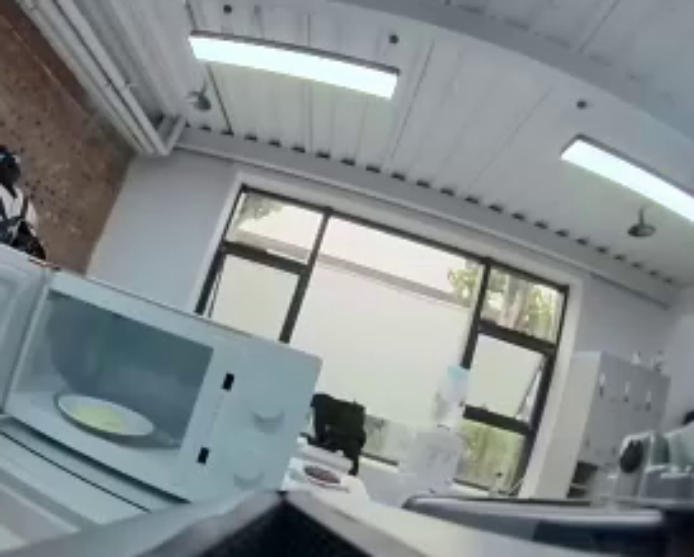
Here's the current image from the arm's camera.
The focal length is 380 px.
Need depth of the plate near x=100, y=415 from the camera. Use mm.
I'd estimate 463 millimetres.
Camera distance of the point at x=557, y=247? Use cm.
That's 331.2 centimetres.
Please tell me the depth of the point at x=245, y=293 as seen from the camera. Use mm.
Close to 3205 millimetres.
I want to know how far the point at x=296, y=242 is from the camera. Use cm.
I'd estimate 329.8 centimetres.
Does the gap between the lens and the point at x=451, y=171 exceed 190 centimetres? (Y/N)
Y
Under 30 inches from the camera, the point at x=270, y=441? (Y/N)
Y
